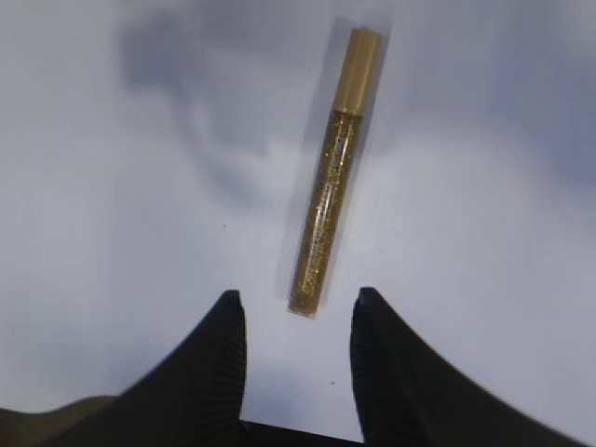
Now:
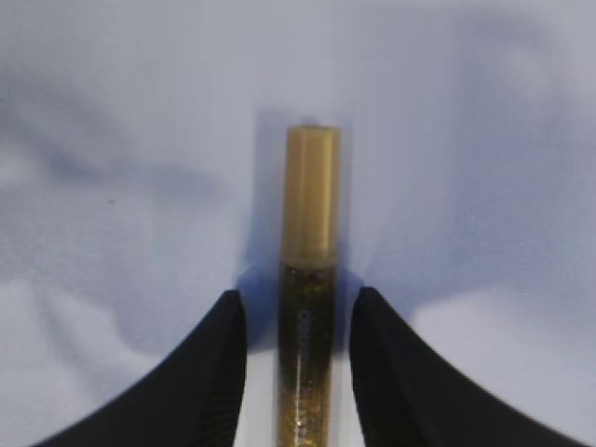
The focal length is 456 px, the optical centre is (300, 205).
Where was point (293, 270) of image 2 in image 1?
[339, 113]
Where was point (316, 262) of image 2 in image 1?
[352, 111]
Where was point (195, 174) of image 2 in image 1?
[292, 53]
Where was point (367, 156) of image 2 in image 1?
[393, 59]
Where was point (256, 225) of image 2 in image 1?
[321, 91]
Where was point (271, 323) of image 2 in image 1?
[317, 153]
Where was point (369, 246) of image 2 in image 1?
[383, 114]
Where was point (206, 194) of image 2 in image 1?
[296, 66]
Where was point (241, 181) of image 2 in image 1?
[318, 62]
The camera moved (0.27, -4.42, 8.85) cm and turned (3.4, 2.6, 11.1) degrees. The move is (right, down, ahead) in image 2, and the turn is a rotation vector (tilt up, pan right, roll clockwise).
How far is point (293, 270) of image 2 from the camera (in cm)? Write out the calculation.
In image 1: (339, 113)
Lens distortion: small
Without the rotation = (339, 113) rotated by (-3.4, -2.6, -11.1) degrees = (302, 137)
Disparity in y = 137 - 270 = -133 px
Pixels from centre = 137 - 205 = -68 px
Depth = (focal length × move down - pixels from centre × move ahead) / disparity = (456 × (-4.42) - (-68) × 8.85) / (-133) = (-2015.52 - (-601.8)) / (-133) = -1413.72 / (-133) = 10.6 cm
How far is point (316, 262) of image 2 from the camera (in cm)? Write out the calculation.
In image 1: (352, 111)
Lens distortion: small
Without the rotation = (352, 111) rotated by (-3.4, -2.6, -11.1) degrees = (315, 133)
Disparity in y = 133 - 262 = -129 px
Pixels from centre = 133 - 205 = -72 px
Depth = (focal length × move down - pixels from centre × move ahead) / disparity = (456 × (-4.42) - (-72) × 8.85) / (-129) = (-2015.52 - (-637.2)) / (-129) = -1378.32 / (-129) = 10.7 cm
